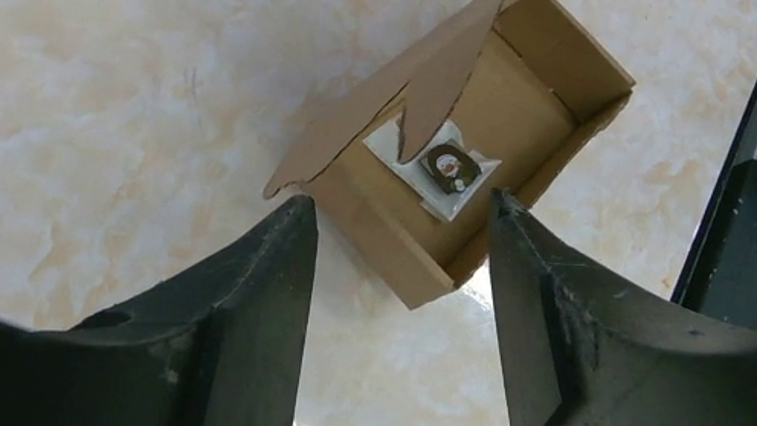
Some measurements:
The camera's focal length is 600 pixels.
Looking at the image, how far left or right of the fingertips is the box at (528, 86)? Answer in a sentence. To line the gripper up with the box, it needs to move 3.4 inches right.
Determine the left-right offset of the small plastic packet from the fingertips. Answer in a sentence. The left-right offset of the small plastic packet with respect to the end effector is 1.1 inches right.
would 6 inches of forward travel leave the gripper short of the box
Reply YES or NO. YES
